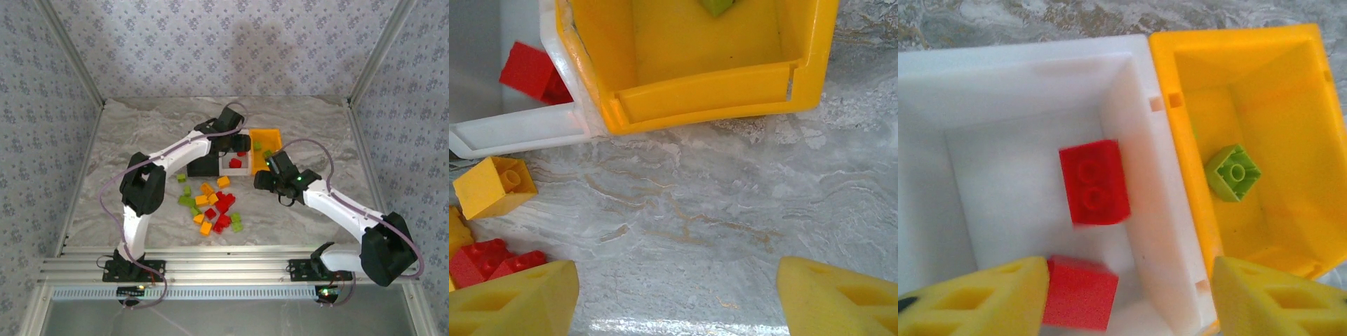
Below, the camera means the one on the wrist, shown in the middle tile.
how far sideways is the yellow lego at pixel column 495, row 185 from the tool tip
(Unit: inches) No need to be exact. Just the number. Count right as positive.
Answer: -5
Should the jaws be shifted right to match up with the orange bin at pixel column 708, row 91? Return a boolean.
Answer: true
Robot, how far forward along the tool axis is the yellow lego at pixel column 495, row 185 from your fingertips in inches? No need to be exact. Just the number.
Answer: 4
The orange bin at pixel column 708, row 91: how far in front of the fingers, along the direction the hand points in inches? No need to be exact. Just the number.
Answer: 3
